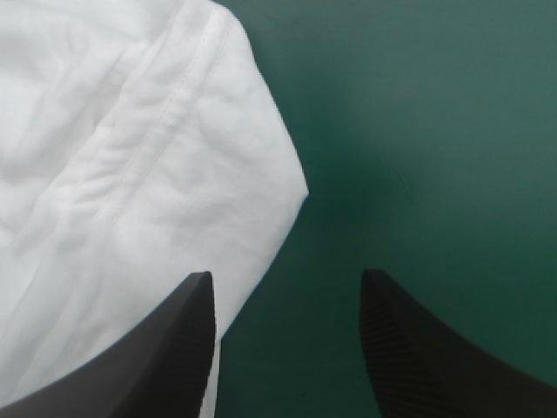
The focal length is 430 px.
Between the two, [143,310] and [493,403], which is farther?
[143,310]

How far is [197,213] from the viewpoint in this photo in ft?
0.582

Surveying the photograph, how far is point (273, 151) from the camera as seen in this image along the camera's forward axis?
0.162 metres

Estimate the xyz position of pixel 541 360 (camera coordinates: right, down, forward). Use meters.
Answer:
(0.113, 0.073, 0.185)

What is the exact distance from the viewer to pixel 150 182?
0.564 ft

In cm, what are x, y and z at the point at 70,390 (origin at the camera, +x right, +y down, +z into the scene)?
(-3.2, 3.1, 6.7)

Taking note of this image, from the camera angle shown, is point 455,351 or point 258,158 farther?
point 258,158

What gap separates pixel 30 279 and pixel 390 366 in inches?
5.59

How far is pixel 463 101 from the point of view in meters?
0.165

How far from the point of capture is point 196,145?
0.163 meters

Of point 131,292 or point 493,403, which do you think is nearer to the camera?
point 493,403

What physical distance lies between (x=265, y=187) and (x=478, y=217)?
8.6 centimetres

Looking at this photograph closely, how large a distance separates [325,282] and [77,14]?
142 mm

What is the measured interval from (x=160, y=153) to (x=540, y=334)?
17.3cm

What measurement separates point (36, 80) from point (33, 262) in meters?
0.070

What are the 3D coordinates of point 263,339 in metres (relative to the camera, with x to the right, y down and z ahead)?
(-0.006, 0.067, 0.191)

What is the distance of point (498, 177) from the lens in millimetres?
170

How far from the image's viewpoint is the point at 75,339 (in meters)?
0.174

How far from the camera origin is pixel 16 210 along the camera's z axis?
0.555ft

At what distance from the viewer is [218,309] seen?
0.595ft

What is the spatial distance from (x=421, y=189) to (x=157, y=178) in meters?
0.106
